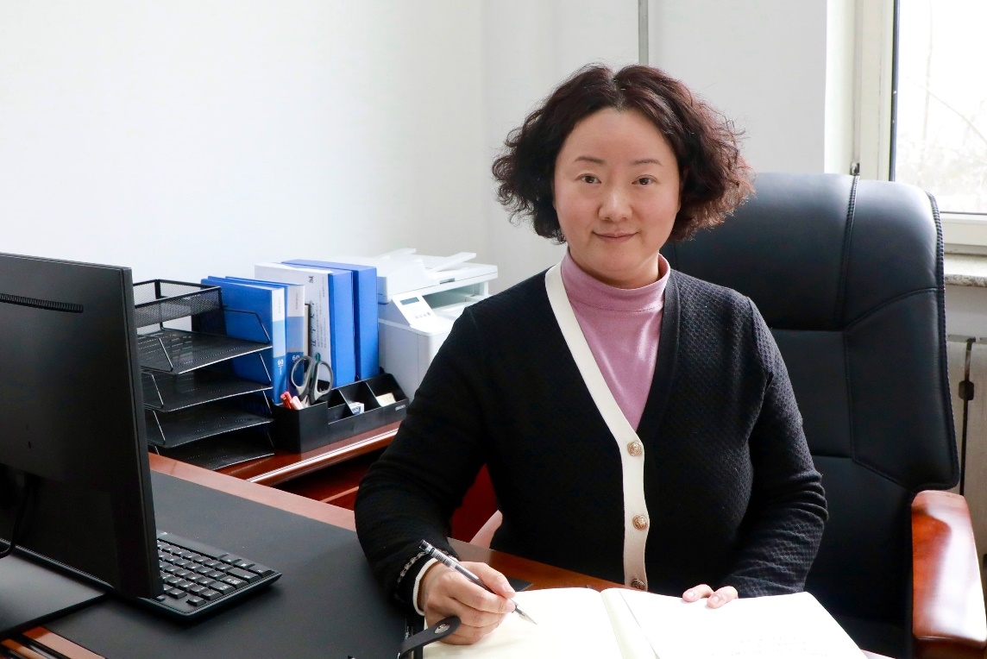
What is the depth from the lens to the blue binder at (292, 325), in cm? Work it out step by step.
Edge pixels: (227, 276), (291, 364)
True span parallel to the image plane ≈ 22.1 cm
Apparent span = √((291 - 227)² + (364 - 276)²) = 109 px
Focal length ≈ 920 px
Depth = focal length × true span / apparent span = 920 × 22.1 / 109 = 186.5 cm
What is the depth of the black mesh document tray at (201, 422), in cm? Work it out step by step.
Edge pixels: (146, 430), (270, 418)
True span parallel to the image plane ≈ 23.0 cm
Apparent span = √((270 - 146)² + (430 - 418)²) = 125 px
Depth = focal length × true span / apparent span = 920 × 23.0 / 125 = 169.3 cm
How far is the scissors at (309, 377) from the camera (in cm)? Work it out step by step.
Edge pixels: (298, 357), (318, 399)
True span parallel to the image plane ≈ 9.4 cm
Apparent span = √((318 - 298)² + (399 - 357)²) = 47 px
Depth = focal length × true span / apparent span = 920 × 9.4 / 47 = 184.0 cm
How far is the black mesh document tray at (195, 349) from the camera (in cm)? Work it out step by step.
Edge pixels: (140, 334), (262, 351)
True span parallel to the image plane ≈ 22.9 cm
Apparent span = √((262 - 140)² + (351 - 334)²) = 123 px
Depth = focal length × true span / apparent span = 920 × 22.9 / 123 = 171.3 cm
